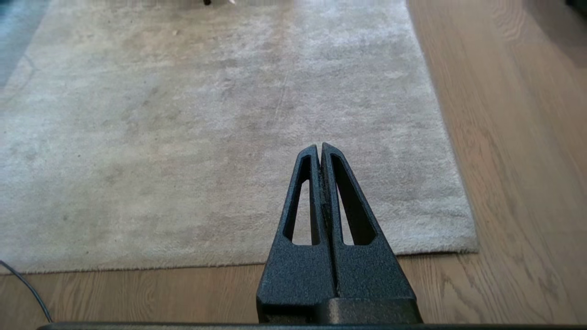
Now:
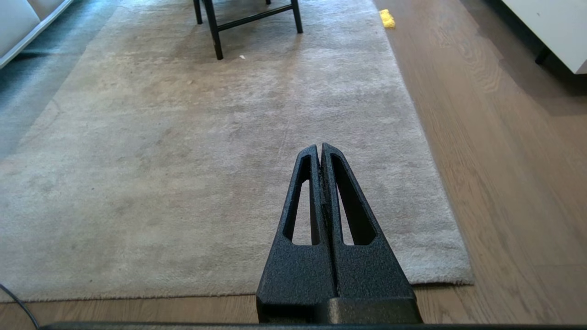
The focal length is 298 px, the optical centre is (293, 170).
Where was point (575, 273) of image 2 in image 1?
[583, 240]
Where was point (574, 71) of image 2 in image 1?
out of view
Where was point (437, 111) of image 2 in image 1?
[450, 63]
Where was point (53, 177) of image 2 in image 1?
[35, 144]
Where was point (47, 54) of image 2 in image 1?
[12, 1]
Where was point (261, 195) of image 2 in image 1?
[257, 160]
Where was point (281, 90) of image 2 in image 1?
[277, 41]
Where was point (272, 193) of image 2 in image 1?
[269, 158]
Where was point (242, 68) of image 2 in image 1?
[233, 16]
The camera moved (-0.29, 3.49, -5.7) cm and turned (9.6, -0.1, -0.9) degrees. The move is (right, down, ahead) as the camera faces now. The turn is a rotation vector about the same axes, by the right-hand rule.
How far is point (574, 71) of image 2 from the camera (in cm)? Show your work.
Same point in image 1: out of view, so can't triangulate
Depth ≈ 90.9 cm
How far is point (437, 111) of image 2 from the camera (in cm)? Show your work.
Same point in image 1: (450, 63)
Lens distortion: small
Corrected for the turn = (450, 63) rotated by (-9.6, 0.1, 0.9) degrees = (445, 119)
Disparity in x = 445 − 437 = 8 px, too small to triangulate
Depth ≈ 101.4 cm
